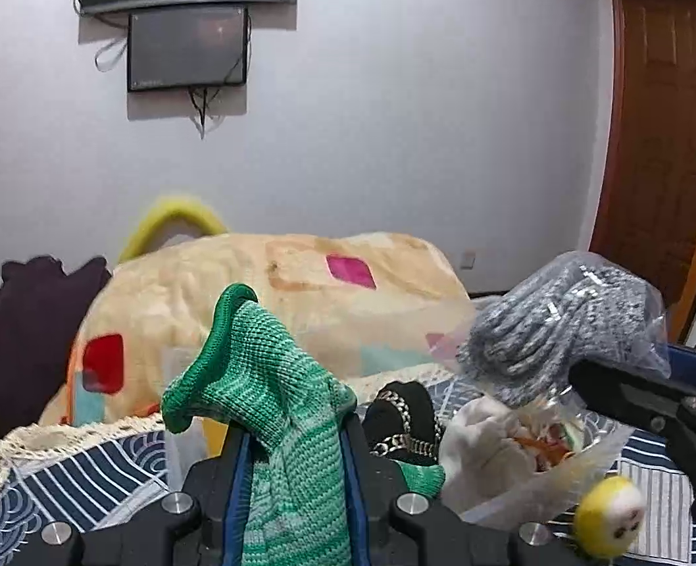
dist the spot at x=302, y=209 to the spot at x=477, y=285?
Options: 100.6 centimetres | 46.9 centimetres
100.6 centimetres
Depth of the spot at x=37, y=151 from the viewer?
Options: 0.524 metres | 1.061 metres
1.061 metres
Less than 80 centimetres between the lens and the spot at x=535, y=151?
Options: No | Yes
No
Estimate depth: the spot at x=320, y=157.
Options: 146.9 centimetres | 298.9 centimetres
146.9 centimetres
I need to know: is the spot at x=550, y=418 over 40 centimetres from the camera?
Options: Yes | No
No
